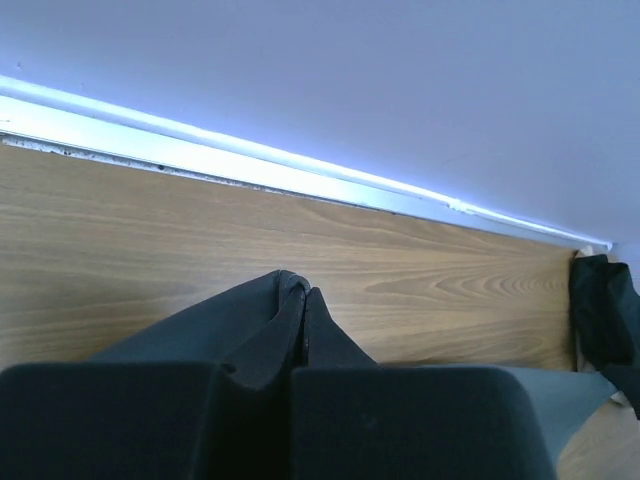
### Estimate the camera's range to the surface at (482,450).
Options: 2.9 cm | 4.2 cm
2.9 cm

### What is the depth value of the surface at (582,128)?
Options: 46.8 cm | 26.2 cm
26.2 cm

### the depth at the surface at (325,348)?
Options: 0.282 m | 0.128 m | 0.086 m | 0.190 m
0.086 m

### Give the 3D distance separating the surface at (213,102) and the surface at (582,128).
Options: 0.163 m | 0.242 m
0.242 m

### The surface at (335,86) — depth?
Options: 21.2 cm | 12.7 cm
21.2 cm

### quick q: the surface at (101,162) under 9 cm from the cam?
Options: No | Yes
No

